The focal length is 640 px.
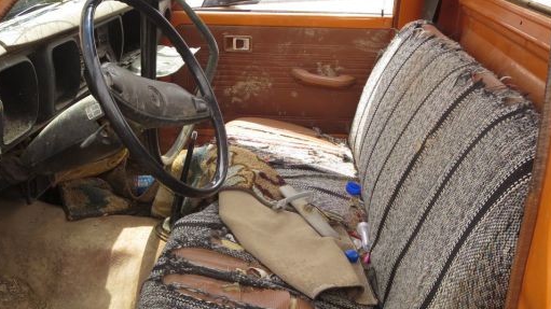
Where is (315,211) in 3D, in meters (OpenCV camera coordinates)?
(0.13, 0.18, 2.05)

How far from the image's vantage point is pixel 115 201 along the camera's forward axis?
248 centimetres

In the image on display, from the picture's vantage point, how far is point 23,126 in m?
1.87

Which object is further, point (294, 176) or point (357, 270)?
point (294, 176)

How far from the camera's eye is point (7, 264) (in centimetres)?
218

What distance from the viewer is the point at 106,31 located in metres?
2.34

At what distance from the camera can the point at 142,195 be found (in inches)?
99.4

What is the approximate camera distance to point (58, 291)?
2.18m

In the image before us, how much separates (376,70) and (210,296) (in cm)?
129

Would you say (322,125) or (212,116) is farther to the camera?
(322,125)

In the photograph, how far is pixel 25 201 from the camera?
90.2 inches

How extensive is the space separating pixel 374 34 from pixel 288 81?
17.6 inches

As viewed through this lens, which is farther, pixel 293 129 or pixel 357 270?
pixel 293 129

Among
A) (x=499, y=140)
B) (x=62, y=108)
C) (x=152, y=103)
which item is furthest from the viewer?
(x=62, y=108)

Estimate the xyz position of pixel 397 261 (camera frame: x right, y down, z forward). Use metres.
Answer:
(0.30, 0.26, 1.57)

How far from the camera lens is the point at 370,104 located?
2447 mm

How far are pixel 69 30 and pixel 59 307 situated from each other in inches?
35.9

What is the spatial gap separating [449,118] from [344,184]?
81 cm

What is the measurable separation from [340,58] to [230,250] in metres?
1.36

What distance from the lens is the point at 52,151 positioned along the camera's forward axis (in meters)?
1.85

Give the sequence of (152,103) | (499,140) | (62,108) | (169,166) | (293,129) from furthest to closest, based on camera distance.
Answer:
(293,129)
(169,166)
(62,108)
(152,103)
(499,140)

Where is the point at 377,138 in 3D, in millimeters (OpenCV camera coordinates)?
(346, -55, 2168)

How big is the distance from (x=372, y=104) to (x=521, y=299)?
4.85 ft
